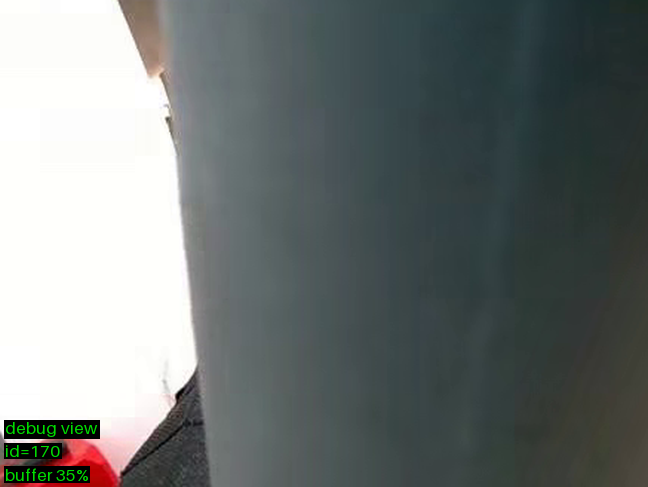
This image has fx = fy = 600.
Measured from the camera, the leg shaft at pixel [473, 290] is 5.2 cm away.
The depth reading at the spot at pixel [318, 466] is 6.0 cm.
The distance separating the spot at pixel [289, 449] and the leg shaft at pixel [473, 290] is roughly 2.5 cm.
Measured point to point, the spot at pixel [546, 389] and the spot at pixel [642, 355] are 0.9 cm apart.
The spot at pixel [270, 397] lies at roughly 6.0 cm from the camera.
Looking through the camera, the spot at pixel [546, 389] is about 5.5 cm away.
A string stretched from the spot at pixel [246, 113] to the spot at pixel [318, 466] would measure 3.5 cm.
